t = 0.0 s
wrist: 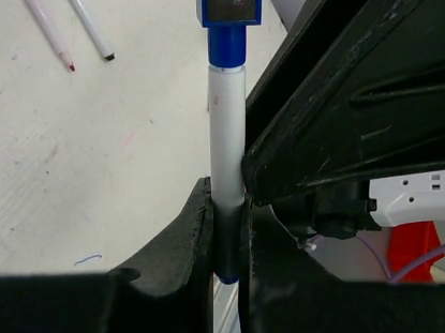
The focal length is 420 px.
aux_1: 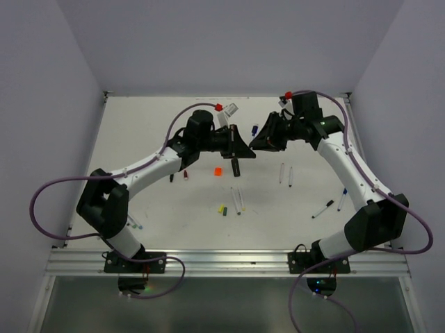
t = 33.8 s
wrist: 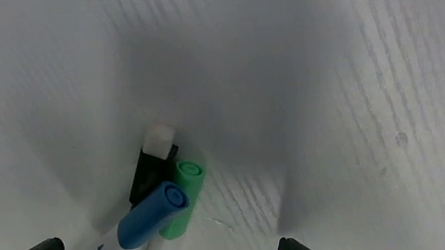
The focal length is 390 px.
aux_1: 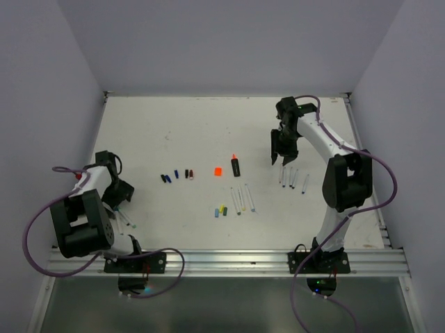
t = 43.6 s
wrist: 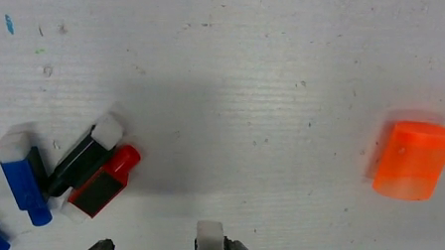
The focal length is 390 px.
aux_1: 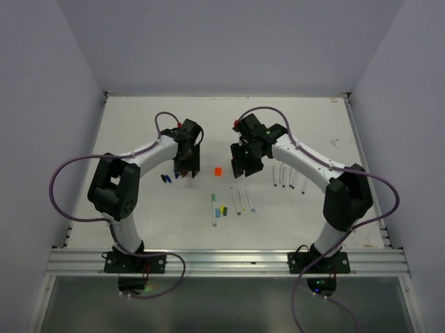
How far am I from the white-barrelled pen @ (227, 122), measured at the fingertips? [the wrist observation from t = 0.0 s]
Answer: approx 4.9 centimetres
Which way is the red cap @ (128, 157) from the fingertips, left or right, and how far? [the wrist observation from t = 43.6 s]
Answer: I'd say 1.9 centimetres left.
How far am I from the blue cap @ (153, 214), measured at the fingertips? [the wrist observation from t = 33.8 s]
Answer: Distance is 2.3 centimetres.
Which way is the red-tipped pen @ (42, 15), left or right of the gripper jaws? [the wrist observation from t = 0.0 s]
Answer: The red-tipped pen @ (42, 15)? left.
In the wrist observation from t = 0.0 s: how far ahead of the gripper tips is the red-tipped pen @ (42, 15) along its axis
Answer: 19.4 centimetres more.
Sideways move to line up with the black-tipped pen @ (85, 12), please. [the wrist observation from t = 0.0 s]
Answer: Around 14.3 centimetres left.
